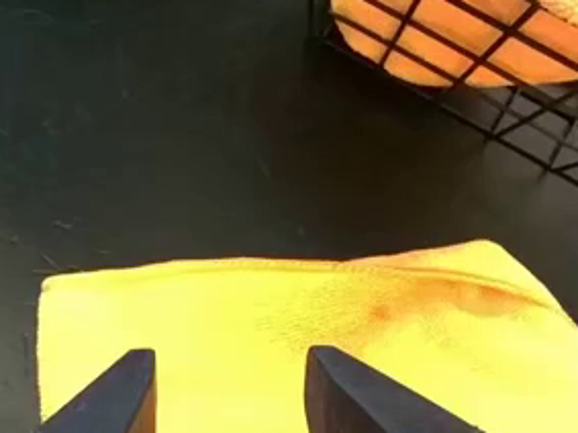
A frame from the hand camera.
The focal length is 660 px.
- the orange towel near (413, 331) z distance from camera (centimetres): 26.2
- the point at (7, 368) depth from viewpoint (centimetres): 25.7
- range to the point at (299, 1) (centimetres): 31.7
- the point at (231, 350)/the point at (329, 233) closer to camera: point at (231, 350)
